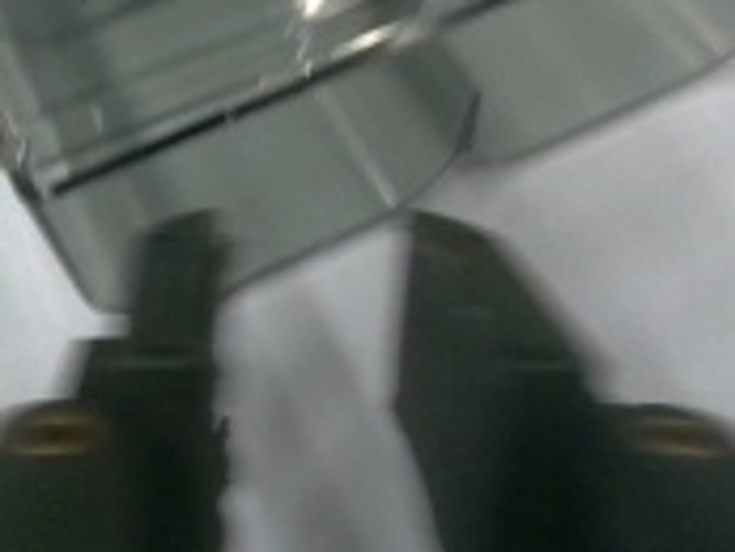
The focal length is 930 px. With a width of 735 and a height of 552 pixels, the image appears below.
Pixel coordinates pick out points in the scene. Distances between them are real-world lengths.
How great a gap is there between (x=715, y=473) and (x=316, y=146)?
0.219 ft

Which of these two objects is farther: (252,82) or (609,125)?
(609,125)

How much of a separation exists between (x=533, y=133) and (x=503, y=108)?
0.045 feet

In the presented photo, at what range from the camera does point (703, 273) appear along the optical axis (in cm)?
14.9

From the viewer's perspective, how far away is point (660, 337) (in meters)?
0.143

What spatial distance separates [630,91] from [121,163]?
0.093 meters

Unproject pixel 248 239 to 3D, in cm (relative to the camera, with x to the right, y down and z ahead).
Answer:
(-1.8, -0.5, 13.5)

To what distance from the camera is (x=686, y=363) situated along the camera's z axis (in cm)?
14.2

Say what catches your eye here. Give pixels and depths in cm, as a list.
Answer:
- box wall [257, 167]: 11.1 cm

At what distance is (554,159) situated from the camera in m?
0.156

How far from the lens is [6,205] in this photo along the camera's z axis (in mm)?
147

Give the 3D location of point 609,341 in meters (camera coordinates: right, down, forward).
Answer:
(0.034, 0.009, 0.143)

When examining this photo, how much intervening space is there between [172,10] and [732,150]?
9.8 centimetres

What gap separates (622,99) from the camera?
0.160m

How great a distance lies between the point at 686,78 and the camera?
16.4cm

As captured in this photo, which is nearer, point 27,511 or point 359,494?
point 27,511

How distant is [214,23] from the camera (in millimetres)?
164

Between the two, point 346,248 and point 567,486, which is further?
point 346,248
